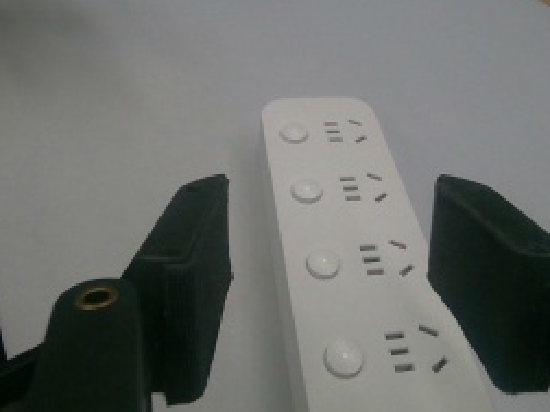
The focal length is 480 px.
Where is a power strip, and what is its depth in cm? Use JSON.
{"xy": [383, 371], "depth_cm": 17.6}
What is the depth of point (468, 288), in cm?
8.6
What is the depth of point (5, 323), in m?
0.208
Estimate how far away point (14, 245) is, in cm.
23.5
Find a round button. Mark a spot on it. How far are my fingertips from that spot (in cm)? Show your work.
Where the fingertips would meet: at (316, 208), depth ≈ 11.2 cm
Round button: at (341, 352), depth ≈ 17.8 cm
Ahead = object depth - fingertip depth = 17.8 - 11.2 = 6.6 cm
Right of the fingertips ≈ 1.5 cm
Down from the fingertips ≈ 5.8 cm
Total distance = √(ahead² + right² + down²) = √(6.6² + 1.5² + 5.8²) = 8.9 cm
